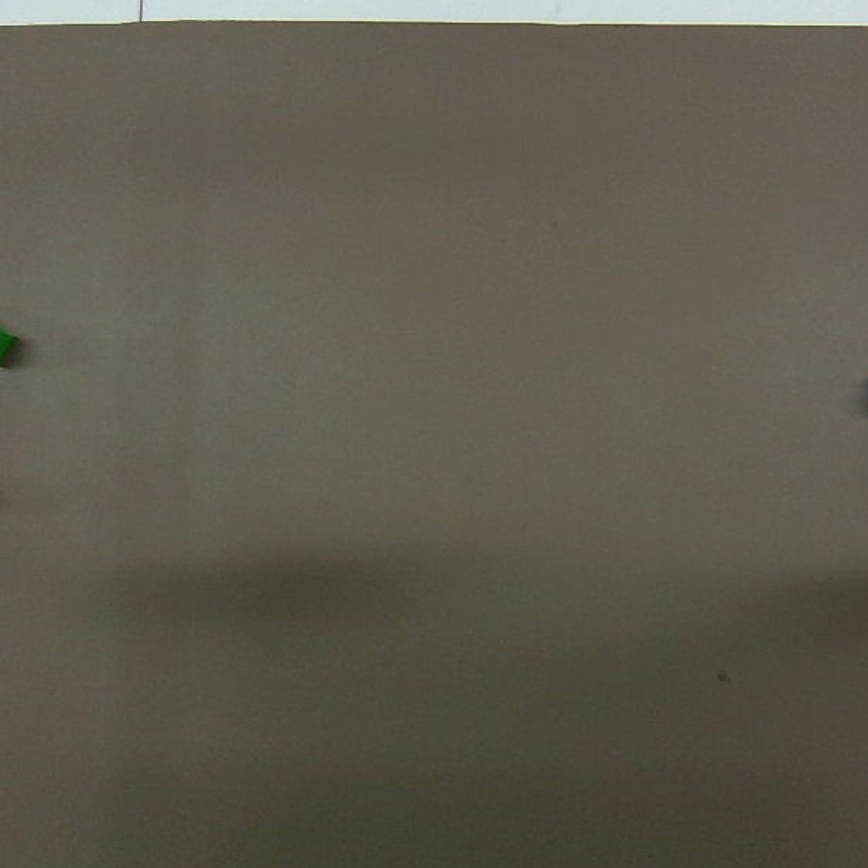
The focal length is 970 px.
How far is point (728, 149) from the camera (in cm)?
88.5
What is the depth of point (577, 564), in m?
0.845
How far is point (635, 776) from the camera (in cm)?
82.6
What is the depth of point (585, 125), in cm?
89.0
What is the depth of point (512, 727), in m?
0.831
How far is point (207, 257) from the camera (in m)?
0.880
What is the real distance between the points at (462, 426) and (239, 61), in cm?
39.7
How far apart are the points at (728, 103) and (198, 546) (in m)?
0.622
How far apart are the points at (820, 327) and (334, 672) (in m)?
0.528
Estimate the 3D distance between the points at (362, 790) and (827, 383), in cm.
53.6
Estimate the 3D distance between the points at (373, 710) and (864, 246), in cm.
60.0
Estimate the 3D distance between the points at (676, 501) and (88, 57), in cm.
67.5
